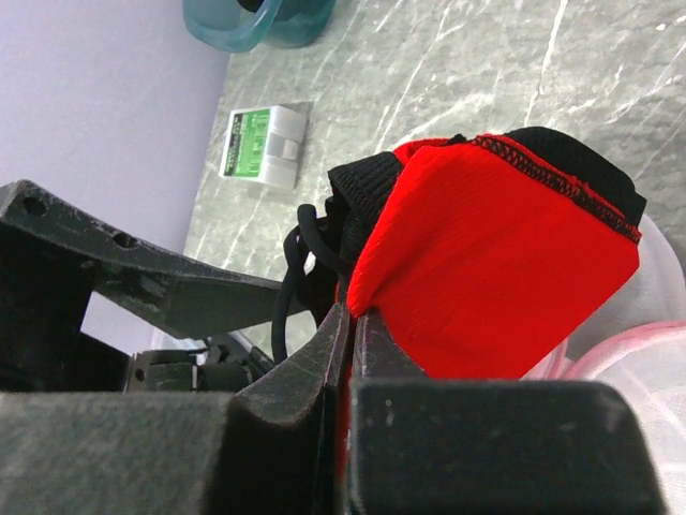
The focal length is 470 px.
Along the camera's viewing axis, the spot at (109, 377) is 8.6 in out.
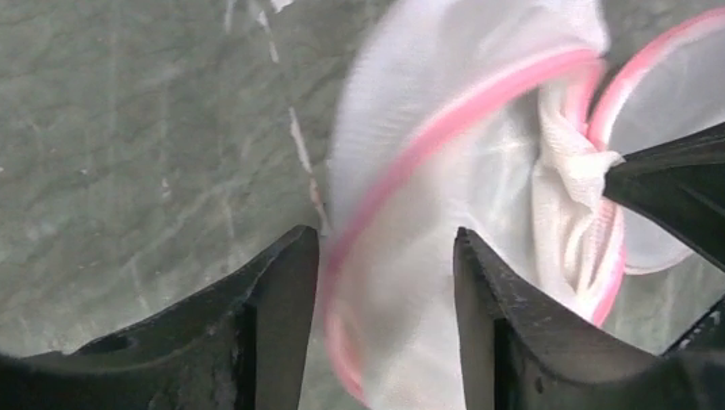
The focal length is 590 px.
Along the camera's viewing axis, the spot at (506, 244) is 10.0 in out.
